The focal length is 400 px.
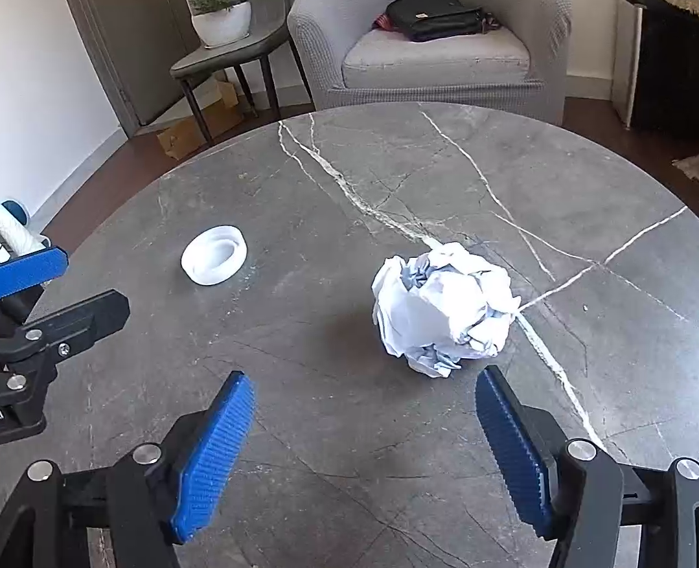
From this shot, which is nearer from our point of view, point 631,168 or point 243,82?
point 631,168

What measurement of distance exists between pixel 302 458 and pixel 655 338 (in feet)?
0.527

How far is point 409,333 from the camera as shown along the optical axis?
0.148m

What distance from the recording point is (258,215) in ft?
0.842

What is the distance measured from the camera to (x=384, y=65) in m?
0.880

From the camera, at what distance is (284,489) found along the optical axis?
0.137 meters

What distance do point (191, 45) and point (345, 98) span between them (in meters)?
2.105

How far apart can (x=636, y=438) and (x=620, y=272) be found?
0.086 m

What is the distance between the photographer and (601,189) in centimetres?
20.6

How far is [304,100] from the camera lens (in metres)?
1.666

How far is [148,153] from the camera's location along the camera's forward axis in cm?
179.1

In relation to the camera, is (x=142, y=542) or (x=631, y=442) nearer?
(x=142, y=542)

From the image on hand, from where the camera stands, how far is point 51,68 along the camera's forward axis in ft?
4.734

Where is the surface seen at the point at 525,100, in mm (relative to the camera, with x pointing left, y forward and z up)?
(-441, 856, 462)

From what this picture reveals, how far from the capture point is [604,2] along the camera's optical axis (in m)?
0.963

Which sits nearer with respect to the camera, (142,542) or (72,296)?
(142,542)

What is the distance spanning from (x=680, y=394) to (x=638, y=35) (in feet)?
4.461

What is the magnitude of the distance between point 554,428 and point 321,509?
0.298ft

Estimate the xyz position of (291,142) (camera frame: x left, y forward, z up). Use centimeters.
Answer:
(5.0, 31.8, 11.8)

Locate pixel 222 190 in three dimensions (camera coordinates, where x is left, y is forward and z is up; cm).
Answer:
(9.9, 29.1, 7.1)

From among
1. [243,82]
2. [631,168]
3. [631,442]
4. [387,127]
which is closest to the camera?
[631,442]

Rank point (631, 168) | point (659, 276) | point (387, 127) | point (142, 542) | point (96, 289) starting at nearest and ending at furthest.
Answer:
1. point (142, 542)
2. point (659, 276)
3. point (631, 168)
4. point (96, 289)
5. point (387, 127)

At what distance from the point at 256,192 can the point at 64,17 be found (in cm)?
234.0
